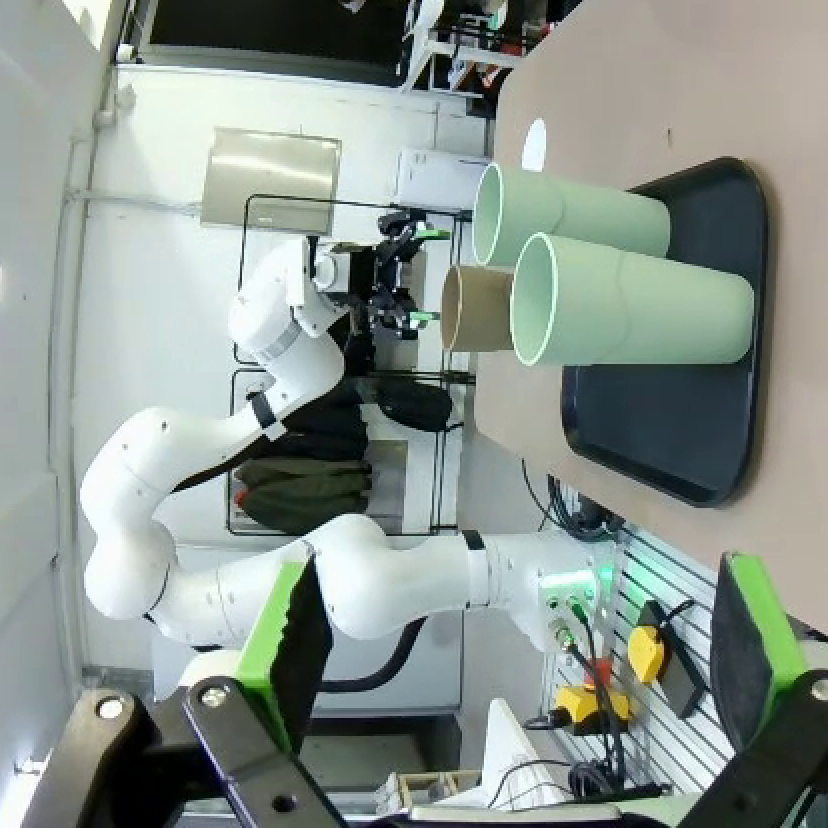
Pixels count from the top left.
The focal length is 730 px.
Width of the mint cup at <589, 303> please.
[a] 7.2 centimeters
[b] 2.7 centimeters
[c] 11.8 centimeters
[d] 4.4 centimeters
[a]
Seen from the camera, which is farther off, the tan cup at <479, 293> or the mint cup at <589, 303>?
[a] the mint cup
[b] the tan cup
[b]
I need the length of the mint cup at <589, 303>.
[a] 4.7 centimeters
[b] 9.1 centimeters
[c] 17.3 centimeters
[c]
